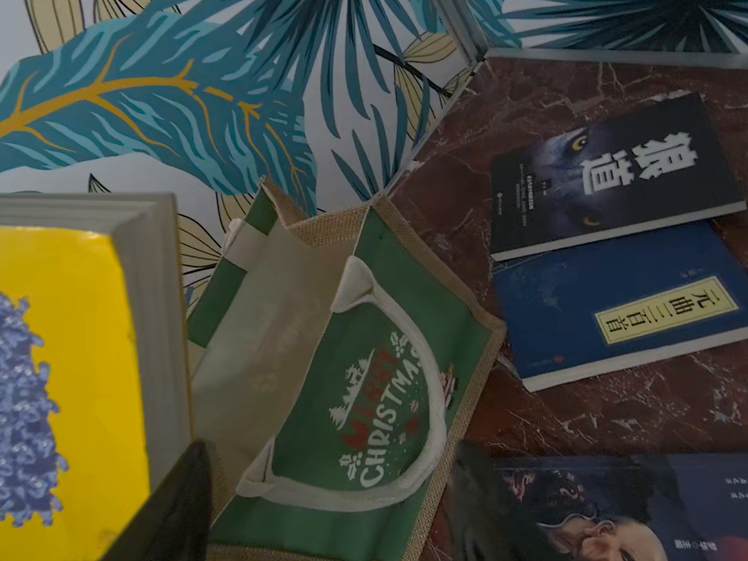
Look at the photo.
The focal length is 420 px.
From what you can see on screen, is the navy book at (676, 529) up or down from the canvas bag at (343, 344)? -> down
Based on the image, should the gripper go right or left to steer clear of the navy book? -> left
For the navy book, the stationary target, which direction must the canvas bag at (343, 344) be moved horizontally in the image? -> right
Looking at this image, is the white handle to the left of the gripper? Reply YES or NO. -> NO
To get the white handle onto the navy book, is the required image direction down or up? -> down
